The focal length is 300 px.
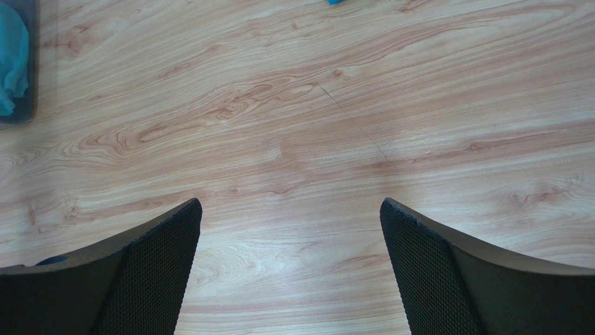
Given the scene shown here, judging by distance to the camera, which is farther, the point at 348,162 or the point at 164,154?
the point at 164,154

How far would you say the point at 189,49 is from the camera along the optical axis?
40.8 cm

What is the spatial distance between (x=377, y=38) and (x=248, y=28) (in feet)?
0.534

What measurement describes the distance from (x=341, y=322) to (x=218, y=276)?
0.499 ft

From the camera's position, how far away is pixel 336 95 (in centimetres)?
33.6

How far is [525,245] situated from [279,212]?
0.783 feet

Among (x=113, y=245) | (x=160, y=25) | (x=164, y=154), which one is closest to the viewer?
(x=113, y=245)

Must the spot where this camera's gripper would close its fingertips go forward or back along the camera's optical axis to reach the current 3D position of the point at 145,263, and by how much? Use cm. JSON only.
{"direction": "back", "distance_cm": 5.7}

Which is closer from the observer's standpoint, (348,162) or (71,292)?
(71,292)

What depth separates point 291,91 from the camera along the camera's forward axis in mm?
354

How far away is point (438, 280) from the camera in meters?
0.090

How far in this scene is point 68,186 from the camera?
45.7 centimetres

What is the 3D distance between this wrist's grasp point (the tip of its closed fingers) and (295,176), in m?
0.192

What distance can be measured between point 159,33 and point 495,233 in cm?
48.2

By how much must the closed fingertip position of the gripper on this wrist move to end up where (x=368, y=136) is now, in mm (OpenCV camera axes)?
(81, -49, 171)

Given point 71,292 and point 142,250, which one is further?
point 142,250

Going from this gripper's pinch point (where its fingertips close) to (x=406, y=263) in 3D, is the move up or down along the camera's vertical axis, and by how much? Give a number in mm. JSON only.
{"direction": "down", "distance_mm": 20}

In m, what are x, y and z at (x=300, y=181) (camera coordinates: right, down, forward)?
(0.007, 0.016, 0.340)

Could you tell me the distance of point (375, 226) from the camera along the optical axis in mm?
309

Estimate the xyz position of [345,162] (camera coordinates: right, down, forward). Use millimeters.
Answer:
(56, -5, 325)

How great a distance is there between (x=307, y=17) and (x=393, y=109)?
6.04 inches

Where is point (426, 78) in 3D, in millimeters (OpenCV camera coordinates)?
(137, -91, 307)

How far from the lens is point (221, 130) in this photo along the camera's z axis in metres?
0.379

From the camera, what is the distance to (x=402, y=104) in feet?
1.025

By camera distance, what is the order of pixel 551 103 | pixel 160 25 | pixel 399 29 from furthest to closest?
1. pixel 160 25
2. pixel 399 29
3. pixel 551 103

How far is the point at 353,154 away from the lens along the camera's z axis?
0.323 metres

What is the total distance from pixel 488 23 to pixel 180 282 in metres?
0.351
